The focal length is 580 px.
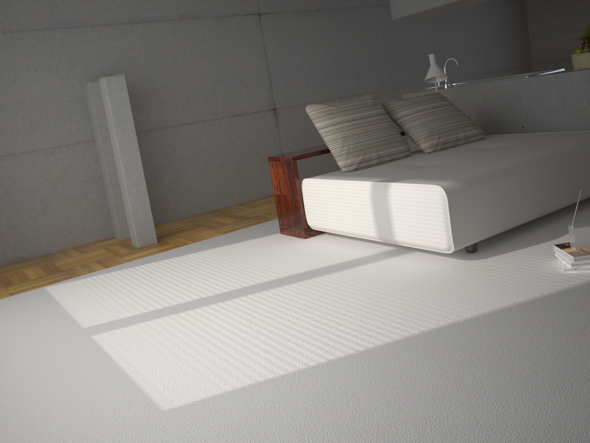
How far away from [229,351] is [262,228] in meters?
2.77

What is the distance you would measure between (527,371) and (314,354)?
3.05 feet

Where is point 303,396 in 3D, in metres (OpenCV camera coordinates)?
(0.03, 0.71, 2.41)

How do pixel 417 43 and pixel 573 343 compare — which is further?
pixel 417 43

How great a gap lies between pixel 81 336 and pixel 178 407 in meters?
1.29

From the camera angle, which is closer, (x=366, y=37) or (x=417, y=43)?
(x=366, y=37)

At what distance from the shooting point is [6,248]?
5.86 m

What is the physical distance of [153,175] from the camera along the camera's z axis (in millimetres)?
6634

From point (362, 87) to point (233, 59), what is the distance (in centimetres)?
209

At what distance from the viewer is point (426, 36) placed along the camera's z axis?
882cm

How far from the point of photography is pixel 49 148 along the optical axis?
19.6ft

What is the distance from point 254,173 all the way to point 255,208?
0.75 metres

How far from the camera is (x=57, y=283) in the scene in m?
4.84

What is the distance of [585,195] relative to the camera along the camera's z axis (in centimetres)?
440

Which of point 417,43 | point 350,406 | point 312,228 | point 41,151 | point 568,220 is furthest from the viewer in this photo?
point 417,43

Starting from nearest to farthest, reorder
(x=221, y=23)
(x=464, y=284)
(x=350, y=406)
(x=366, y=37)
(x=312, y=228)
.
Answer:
(x=350, y=406) → (x=464, y=284) → (x=312, y=228) → (x=221, y=23) → (x=366, y=37)

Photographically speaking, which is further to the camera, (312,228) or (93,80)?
(93,80)

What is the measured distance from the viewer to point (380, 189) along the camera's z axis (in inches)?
159

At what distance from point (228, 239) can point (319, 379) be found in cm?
303

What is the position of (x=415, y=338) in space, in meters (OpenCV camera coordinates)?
(0.56, 0.55, 2.77)

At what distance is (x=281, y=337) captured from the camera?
3.02 metres

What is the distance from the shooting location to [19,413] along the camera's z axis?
2660mm

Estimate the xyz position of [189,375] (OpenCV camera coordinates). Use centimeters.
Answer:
(-50, 72, 277)
